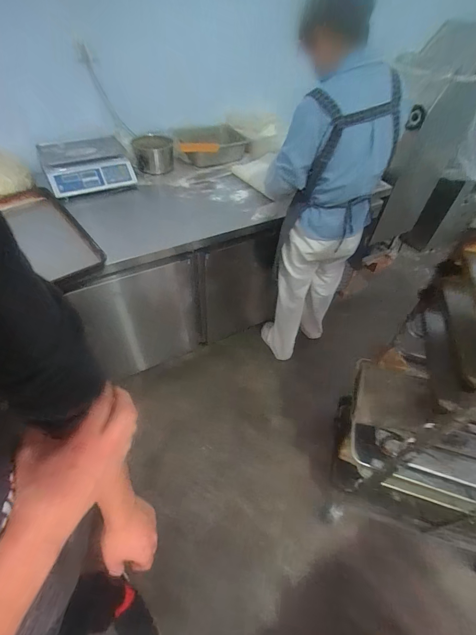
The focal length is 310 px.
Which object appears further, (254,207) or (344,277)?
(344,277)

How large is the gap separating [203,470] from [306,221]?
3.667ft

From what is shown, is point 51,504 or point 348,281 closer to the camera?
point 51,504

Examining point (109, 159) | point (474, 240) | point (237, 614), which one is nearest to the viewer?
point (474, 240)

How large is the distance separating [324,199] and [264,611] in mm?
1414

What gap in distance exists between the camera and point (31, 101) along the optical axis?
134.3 centimetres

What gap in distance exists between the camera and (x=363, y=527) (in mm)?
1158

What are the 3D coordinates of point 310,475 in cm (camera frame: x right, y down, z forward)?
(31.5, 68.3, 135.0)

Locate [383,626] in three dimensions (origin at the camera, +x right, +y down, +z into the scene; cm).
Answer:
(47.6, 100.9, 101.9)

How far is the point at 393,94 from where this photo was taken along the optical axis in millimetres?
848

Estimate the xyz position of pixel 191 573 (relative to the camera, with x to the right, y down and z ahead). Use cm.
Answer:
(-17.0, 94.3, 115.0)

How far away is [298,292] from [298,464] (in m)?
0.773

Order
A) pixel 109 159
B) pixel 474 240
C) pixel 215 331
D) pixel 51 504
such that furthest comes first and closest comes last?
pixel 215 331, pixel 109 159, pixel 474 240, pixel 51 504

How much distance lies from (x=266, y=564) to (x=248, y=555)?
0.072 meters

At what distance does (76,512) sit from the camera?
339 mm

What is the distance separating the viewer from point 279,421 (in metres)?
1.539

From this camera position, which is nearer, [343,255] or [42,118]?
[343,255]

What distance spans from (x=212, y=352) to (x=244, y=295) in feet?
1.300

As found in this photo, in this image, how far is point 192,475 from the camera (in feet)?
4.407

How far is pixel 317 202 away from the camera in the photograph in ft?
3.457

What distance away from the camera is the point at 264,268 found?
4.592 ft

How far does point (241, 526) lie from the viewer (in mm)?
1235

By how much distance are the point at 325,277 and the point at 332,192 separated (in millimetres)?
529
